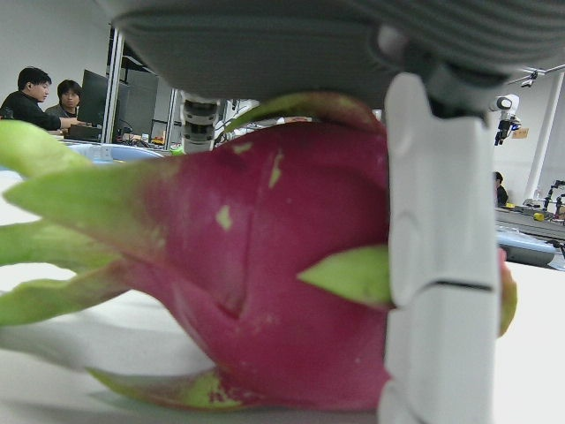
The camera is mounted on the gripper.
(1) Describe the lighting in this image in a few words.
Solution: Bright, even indoor lighting
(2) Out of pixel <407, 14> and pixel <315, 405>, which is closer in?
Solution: pixel <407, 14>
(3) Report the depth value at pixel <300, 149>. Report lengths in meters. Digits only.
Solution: 0.10
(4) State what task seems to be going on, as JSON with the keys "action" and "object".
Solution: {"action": "grasping", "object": "dragon fruit"}
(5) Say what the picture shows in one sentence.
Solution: A gripper with a white finger is at a pink dragon fruit with green scales on a white surface, with people and robotic equipment in the room behind.
